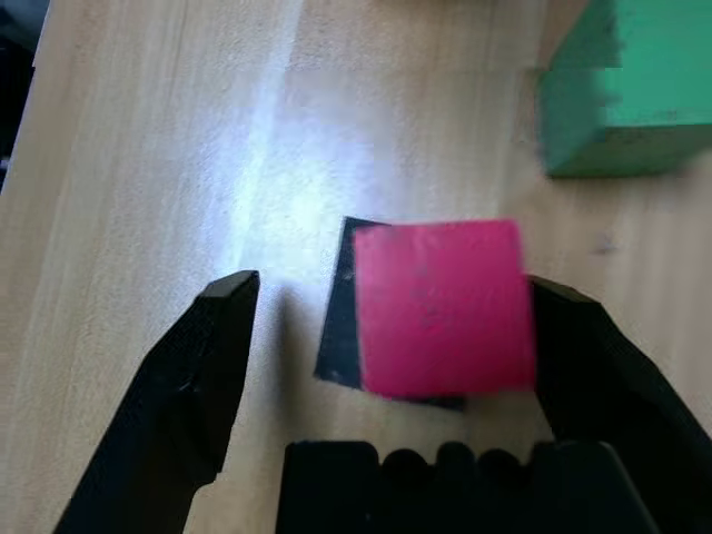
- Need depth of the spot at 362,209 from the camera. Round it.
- Approx. 15 cm
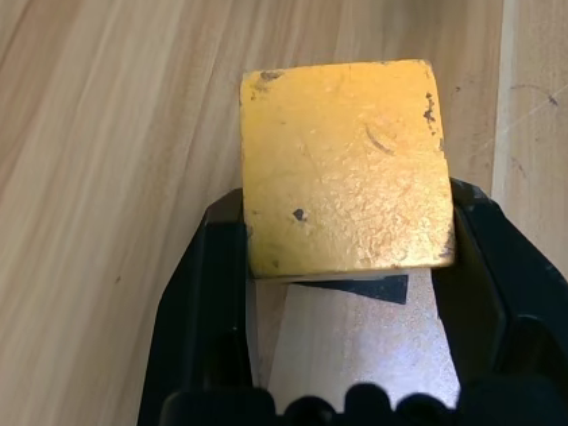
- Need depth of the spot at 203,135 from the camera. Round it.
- Approx. 25 cm
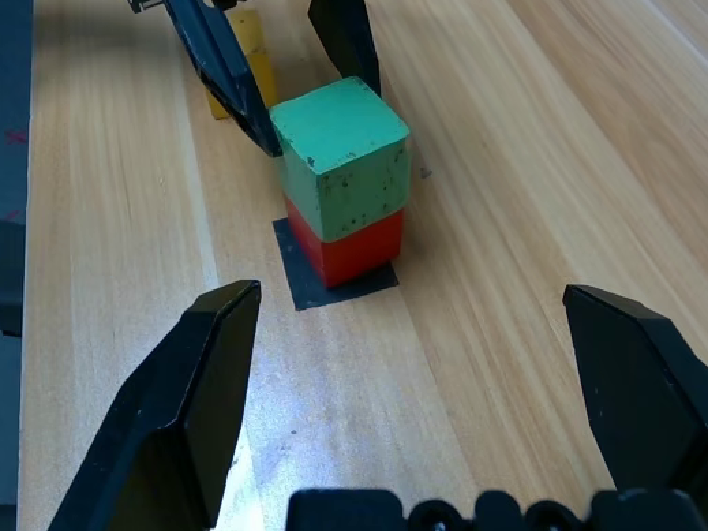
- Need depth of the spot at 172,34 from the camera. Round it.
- Approx. 37 cm
